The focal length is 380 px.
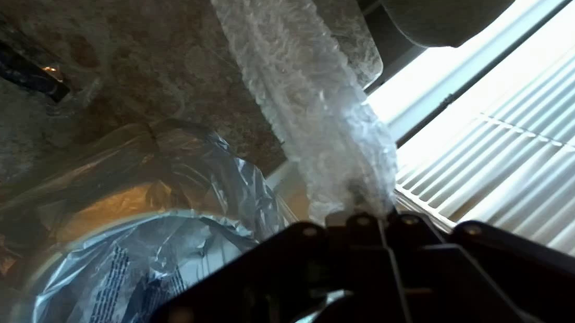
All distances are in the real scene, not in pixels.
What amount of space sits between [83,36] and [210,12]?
0.155 metres

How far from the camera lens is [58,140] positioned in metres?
0.498

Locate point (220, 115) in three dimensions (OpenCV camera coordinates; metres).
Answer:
(-0.100, -0.068, 0.569)

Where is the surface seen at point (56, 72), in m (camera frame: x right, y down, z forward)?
(-0.261, -0.101, 0.438)

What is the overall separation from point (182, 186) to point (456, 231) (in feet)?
0.770

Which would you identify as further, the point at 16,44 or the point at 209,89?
the point at 209,89

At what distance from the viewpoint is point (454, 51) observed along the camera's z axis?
0.712 metres

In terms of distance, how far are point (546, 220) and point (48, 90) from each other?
0.612 metres

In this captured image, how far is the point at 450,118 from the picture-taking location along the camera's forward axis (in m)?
0.673

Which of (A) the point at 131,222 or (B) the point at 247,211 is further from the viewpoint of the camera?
(B) the point at 247,211

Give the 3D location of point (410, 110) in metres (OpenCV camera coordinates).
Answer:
(0.242, -0.100, 0.743)

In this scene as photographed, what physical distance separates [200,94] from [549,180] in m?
0.498

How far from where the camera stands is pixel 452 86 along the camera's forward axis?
704 millimetres

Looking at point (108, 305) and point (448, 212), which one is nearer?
point (108, 305)

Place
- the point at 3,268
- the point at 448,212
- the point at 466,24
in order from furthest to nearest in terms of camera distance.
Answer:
the point at 448,212, the point at 466,24, the point at 3,268

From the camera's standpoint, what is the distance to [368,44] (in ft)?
1.991

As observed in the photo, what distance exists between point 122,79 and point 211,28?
13.3 cm

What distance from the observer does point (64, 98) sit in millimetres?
426

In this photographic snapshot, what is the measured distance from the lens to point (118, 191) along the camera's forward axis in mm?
292

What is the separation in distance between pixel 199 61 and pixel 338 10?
21.9 centimetres

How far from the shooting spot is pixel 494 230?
0.119 m

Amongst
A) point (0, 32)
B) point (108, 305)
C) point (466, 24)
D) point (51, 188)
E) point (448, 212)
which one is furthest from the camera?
point (448, 212)

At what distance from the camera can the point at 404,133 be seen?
0.726 meters
